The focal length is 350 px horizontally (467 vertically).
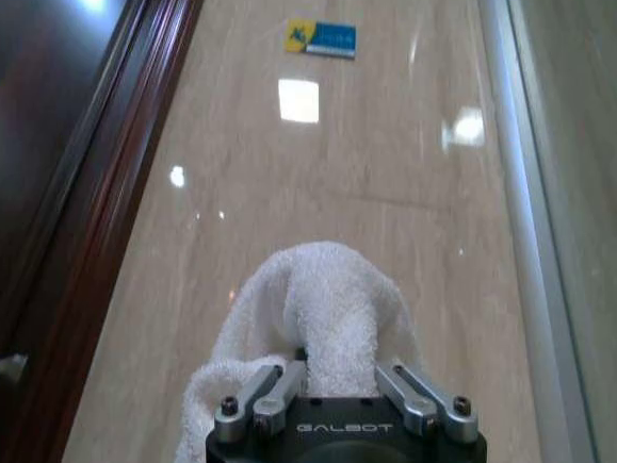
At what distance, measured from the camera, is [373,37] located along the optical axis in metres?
0.63

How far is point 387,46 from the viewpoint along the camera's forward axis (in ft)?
2.03

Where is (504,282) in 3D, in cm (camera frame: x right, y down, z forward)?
(25.8, 5.0, 45.0)

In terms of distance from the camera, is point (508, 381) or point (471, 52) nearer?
point (508, 381)

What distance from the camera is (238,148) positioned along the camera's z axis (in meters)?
0.53

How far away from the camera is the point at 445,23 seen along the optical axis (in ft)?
2.10

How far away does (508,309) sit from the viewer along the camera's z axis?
0.44 m

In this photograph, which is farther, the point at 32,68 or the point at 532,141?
the point at 32,68

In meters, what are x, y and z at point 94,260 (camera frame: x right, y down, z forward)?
(-0.261, 0.027, 0.431)

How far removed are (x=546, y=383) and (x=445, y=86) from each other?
0.37 m

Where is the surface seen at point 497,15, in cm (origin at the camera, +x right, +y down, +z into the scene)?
(33.8, -29.0, 62.2)

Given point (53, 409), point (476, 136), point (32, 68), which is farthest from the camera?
point (32, 68)

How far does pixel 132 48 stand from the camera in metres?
0.72

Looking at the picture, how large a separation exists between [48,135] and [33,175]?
0.218ft

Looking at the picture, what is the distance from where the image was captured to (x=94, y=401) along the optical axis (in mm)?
387

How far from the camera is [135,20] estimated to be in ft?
2.50

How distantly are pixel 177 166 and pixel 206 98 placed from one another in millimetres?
108

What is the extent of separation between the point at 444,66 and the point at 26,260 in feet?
2.37

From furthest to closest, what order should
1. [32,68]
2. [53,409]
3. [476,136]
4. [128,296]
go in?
1. [32,68]
2. [476,136]
3. [128,296]
4. [53,409]

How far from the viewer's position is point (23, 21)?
765 mm

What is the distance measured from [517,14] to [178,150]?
0.59 metres

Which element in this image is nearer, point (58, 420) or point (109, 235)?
point (58, 420)

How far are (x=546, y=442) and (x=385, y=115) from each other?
0.39m
